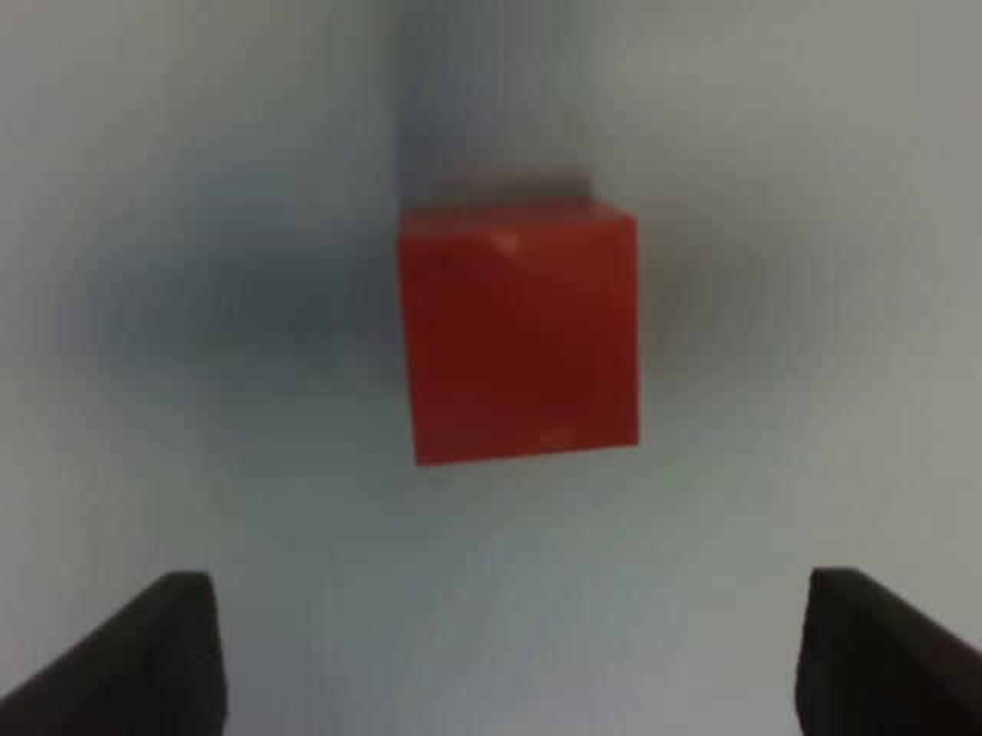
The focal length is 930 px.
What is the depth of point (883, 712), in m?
0.10
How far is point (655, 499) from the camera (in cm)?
21.0
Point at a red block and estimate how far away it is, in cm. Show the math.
Pixel: (519, 292)
Endpoints: (406, 339), (637, 323)
Apparent span = √((637 − 406)² + (339 − 323)²) = 232 px
True span ≈ 4.1 cm
Distance = focal length × true span ÷ apparent span = 930 × 4.1 ÷ 232 = 16.4 cm
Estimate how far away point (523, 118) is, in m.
0.19
